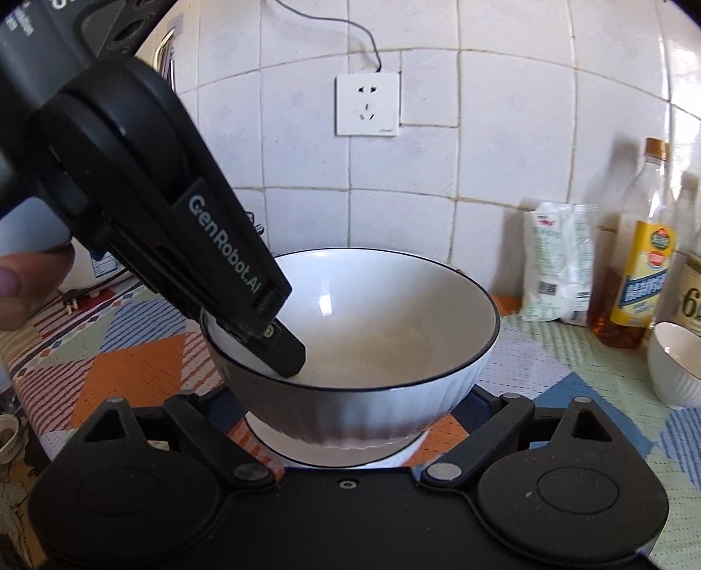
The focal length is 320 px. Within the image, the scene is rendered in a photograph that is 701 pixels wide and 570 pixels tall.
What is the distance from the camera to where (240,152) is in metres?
0.489

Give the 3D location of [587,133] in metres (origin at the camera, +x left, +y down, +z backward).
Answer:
(-0.295, -0.208, -0.279)

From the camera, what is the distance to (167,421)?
0.244ft

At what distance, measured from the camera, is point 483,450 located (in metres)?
0.062

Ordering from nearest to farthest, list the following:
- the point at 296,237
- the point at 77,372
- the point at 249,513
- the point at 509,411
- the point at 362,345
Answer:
1. the point at 249,513
2. the point at 509,411
3. the point at 362,345
4. the point at 77,372
5. the point at 296,237

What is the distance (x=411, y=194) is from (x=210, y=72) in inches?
16.51

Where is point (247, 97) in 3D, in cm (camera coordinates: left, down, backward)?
(16.2, -33.3, -43.4)

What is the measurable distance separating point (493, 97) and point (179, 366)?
0.472 meters

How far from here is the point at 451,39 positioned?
29.3cm

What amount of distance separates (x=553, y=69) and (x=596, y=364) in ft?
1.158

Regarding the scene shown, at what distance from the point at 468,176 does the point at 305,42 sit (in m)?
0.306

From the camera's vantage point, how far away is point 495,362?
299mm

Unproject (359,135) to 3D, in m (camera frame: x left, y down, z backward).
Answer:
(-0.016, -0.228, -0.404)

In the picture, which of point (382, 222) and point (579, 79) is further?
point (382, 222)

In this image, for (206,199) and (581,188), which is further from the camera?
(581,188)

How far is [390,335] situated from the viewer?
0.511 feet

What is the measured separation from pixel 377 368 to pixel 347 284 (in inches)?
1.84

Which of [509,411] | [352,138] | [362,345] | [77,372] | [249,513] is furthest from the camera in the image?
[352,138]

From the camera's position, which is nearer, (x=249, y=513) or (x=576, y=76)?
(x=249, y=513)

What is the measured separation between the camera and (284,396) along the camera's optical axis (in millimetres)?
78

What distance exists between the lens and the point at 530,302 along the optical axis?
354mm

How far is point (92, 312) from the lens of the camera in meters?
0.391

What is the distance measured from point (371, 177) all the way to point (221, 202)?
397mm
